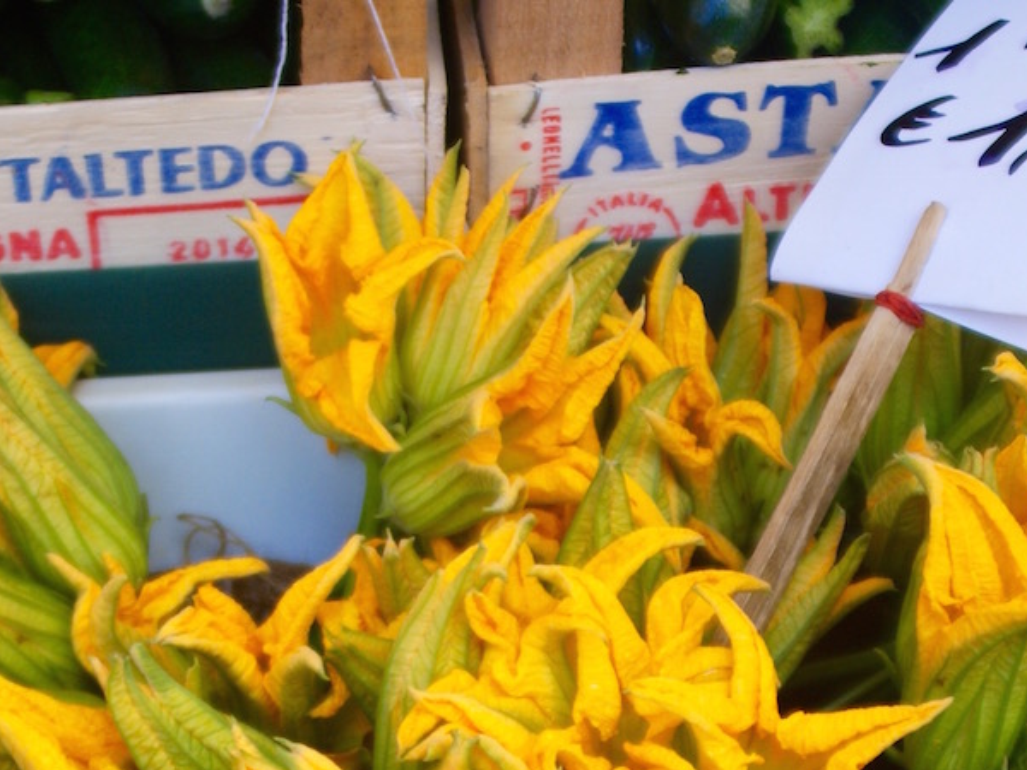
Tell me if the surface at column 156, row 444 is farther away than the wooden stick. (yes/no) yes
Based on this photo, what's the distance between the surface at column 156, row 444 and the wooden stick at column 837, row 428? 289mm
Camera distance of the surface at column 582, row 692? 690mm
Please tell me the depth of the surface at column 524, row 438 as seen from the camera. 807mm
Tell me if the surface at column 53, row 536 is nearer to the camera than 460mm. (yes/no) no
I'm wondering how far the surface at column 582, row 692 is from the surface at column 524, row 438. 142mm
